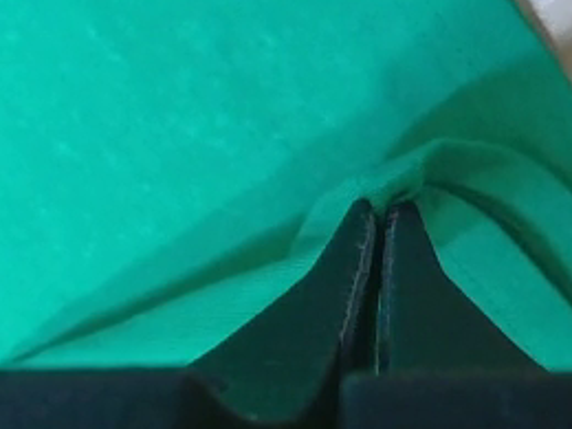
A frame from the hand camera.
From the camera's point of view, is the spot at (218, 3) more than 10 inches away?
nope
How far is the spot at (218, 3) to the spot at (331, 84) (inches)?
1.2 inches
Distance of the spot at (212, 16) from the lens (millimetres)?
189 millimetres
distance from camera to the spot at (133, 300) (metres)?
0.243 metres
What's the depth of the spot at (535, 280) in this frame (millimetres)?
179 millimetres
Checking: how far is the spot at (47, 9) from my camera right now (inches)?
8.3 inches
